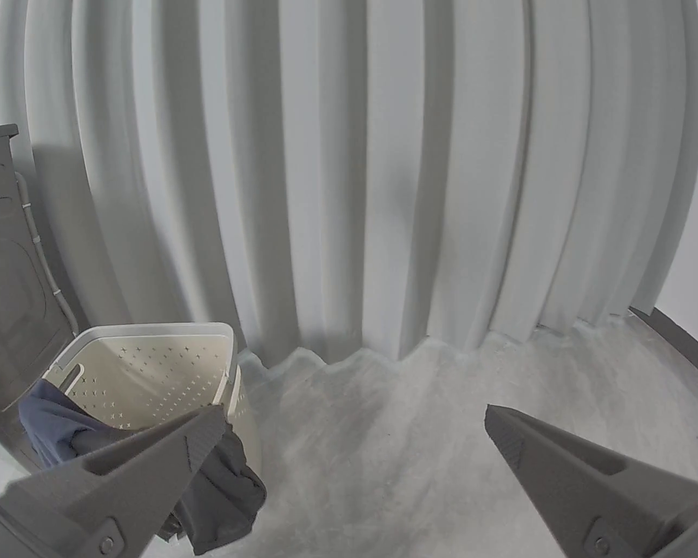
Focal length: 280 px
camera depth of the spot at pixel (272, 187) (mm) = 650
distance camera to the spot at pixel (564, 420) (mm) = 627
the spot at pixel (248, 392) vs the spot at pixel (98, 190) farther = spot at pixel (248, 392)
the spot at pixel (509, 278) distance from the spot at pixel (272, 187) (mm) = 761
the spot at pixel (509, 278) camera distance (mm) = 837
the spot at pixel (141, 289) or the spot at pixel (250, 61) farther away = spot at pixel (141, 289)
